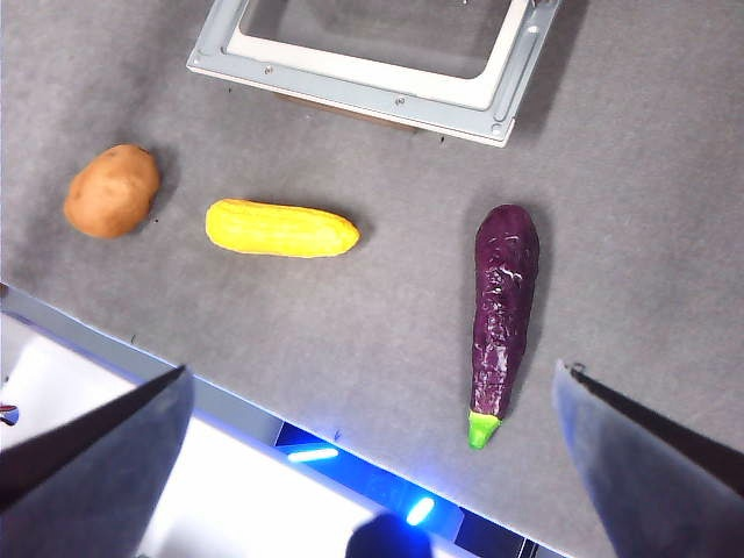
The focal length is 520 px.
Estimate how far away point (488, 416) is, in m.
0.351
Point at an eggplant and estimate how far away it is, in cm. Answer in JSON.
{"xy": [507, 244], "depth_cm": 34.8}
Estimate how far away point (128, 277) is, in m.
0.499
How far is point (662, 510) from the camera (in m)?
0.055
